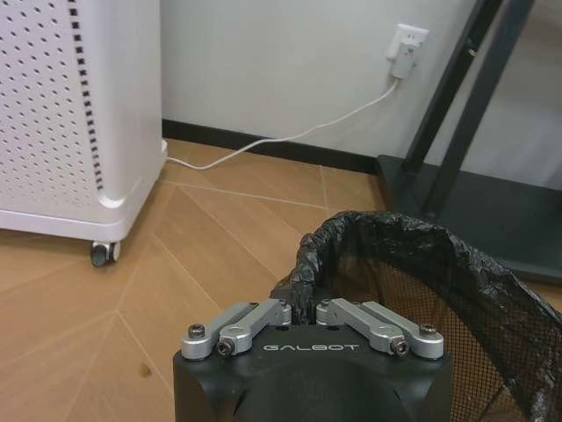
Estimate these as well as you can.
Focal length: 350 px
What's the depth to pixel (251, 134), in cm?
106.5cm
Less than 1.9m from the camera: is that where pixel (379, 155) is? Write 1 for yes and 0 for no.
1
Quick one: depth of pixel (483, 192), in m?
0.992m
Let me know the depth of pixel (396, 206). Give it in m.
0.843m
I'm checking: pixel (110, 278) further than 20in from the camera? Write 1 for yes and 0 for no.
1
